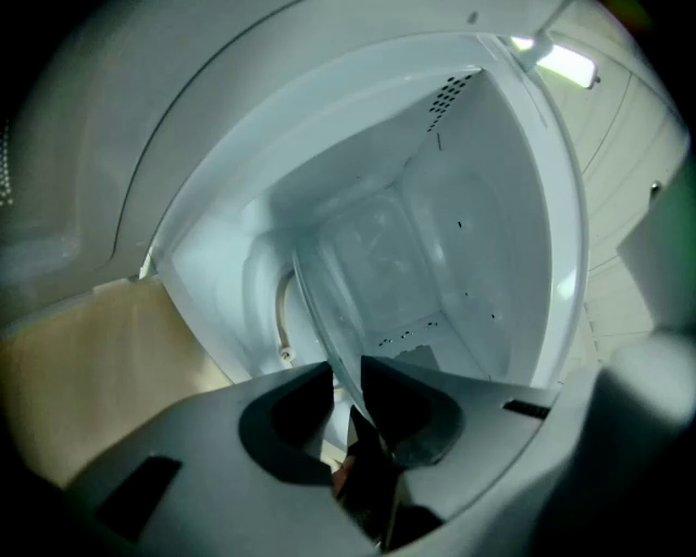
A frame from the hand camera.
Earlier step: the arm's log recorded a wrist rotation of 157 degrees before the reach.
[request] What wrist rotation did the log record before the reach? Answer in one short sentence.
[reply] The log recorded a wrist rotation of 157 degrees.
[request] Could you work out the distance between the spot at (x=382, y=240) and the spot at (x=201, y=234)? [mm]
[reply] 274 mm.
[request] I want to know how far the turntable plate seen at (x=370, y=260) is from the spot at (x=431, y=327). [mm]
[reply] 187 mm.
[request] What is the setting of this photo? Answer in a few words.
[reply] Inside an open, pale-walled appliance
[request] how far away is the turntable plate seen at (x=370, y=260) from the camera in this shot
[mm]
[reply] 318 mm.
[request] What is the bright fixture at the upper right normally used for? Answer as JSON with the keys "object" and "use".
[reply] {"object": "light", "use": "lighting up the room"}
[request] Along the viewing direction, how far away is the spot at (x=431, y=327)? [mm]
[reply] 307 mm.
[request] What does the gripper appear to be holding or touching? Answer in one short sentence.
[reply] It appears to be gripping the edge of a clear, curved glass piece.
